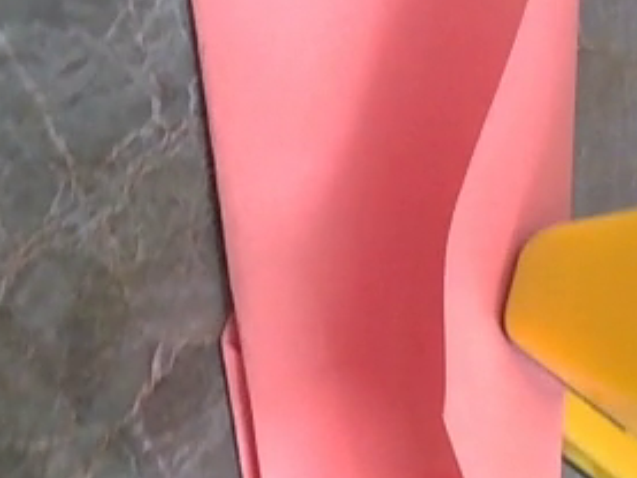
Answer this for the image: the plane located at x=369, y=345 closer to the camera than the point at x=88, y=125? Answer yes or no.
No

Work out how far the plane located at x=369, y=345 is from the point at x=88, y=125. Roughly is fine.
Approximately 5 cm.

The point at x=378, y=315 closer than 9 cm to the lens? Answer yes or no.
No

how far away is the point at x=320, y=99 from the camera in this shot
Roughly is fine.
Approximately 12 cm.

